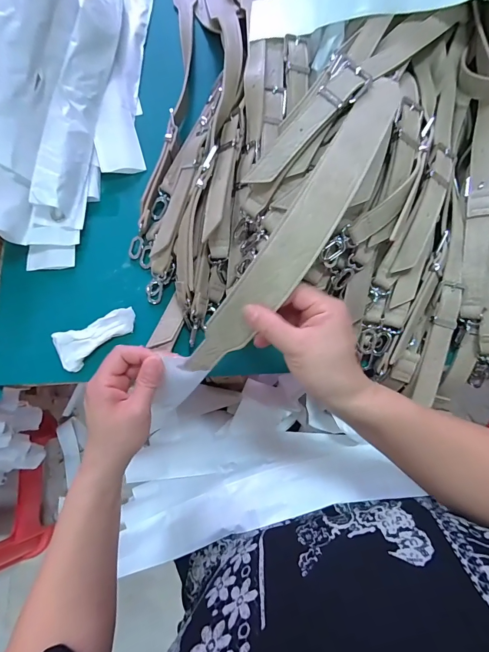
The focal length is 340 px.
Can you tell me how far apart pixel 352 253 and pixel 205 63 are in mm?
418

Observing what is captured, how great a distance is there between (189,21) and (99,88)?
20.8 cm

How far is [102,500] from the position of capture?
296 millimetres

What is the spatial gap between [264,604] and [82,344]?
1.027 ft

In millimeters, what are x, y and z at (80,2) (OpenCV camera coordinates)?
(-216, -428, 448)

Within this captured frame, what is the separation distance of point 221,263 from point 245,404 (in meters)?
0.21

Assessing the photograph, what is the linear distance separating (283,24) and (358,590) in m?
0.59

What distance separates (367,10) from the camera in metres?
0.41

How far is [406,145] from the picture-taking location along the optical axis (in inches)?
13.89

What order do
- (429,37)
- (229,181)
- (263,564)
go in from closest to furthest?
(263,564) < (229,181) < (429,37)

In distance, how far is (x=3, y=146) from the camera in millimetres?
382

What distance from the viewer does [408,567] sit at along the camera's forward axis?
0.21m

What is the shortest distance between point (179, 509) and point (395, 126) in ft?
1.73

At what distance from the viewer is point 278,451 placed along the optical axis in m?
0.46

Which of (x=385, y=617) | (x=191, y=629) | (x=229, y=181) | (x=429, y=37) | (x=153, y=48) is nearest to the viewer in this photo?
(x=385, y=617)

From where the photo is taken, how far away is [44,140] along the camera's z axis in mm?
410

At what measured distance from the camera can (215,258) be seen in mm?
394

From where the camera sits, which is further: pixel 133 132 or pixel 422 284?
pixel 133 132

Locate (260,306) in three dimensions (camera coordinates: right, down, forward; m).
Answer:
(0.013, -0.016, 0.274)

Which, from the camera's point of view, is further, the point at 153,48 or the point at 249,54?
the point at 153,48

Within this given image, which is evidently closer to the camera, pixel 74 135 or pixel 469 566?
pixel 469 566

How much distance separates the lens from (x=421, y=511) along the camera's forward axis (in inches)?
10.14

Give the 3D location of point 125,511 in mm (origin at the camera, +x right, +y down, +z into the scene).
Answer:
(-181, 281, 513)
